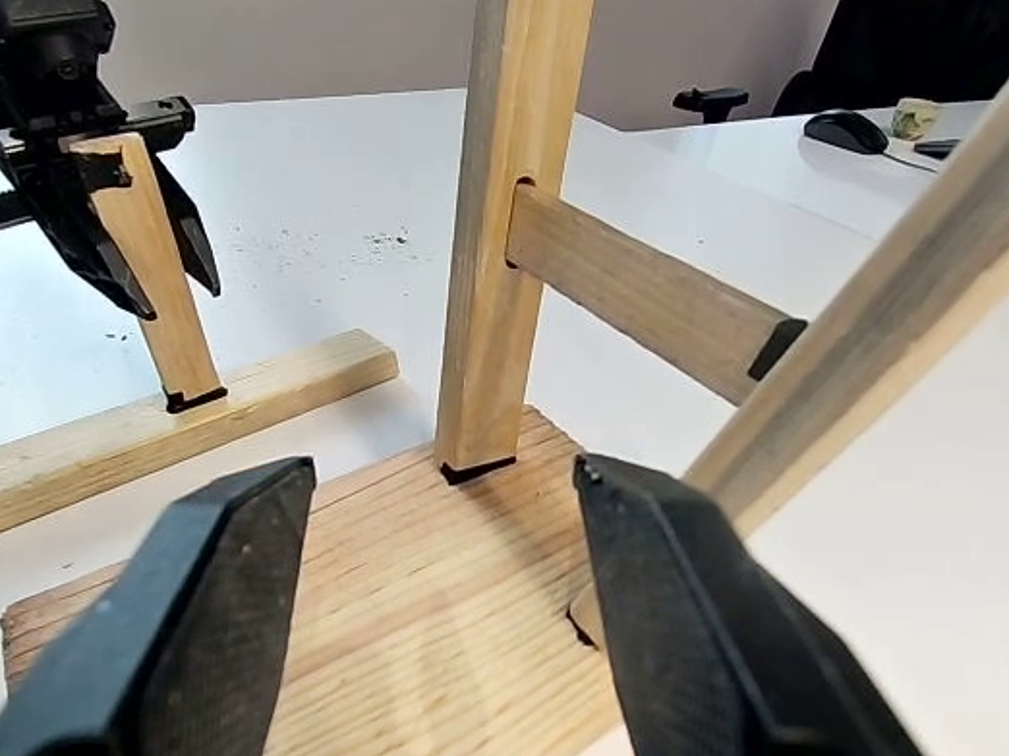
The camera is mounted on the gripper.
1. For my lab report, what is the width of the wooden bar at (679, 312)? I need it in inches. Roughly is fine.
Around 1 inch across.
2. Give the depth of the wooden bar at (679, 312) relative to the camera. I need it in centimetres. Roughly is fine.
Approximately 16 centimetres.
